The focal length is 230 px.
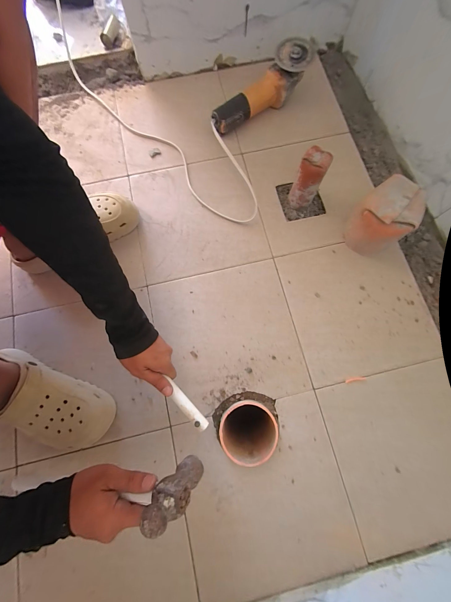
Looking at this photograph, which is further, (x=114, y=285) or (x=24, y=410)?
(x=24, y=410)

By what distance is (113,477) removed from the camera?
29.8cm

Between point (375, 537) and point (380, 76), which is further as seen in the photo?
point (380, 76)

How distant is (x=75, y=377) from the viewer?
1.552ft

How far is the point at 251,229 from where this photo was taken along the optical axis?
1.810 ft

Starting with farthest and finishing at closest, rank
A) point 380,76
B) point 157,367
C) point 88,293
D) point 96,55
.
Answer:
1. point 96,55
2. point 380,76
3. point 157,367
4. point 88,293

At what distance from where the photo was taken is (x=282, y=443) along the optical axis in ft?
1.465

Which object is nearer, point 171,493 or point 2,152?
point 2,152

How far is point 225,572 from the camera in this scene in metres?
0.397

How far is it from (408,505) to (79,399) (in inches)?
24.75

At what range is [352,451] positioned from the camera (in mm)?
439

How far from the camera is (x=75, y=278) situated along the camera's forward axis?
0.998 feet

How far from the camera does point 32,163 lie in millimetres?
221

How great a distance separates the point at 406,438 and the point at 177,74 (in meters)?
1.039

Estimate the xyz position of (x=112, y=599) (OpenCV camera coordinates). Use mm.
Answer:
(-193, 510, 391)

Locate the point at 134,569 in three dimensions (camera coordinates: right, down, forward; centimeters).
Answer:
(-15.8, 46.5, 39.8)

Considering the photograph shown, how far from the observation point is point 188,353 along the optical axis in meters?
0.489

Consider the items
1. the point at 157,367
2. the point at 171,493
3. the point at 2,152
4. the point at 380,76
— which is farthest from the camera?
the point at 380,76

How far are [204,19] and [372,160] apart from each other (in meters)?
0.534

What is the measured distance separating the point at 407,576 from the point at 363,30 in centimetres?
116.5

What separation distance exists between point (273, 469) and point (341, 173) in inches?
26.61

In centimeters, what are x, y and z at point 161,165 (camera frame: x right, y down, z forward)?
(-16.5, -34.8, 59.1)

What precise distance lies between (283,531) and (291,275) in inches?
19.23
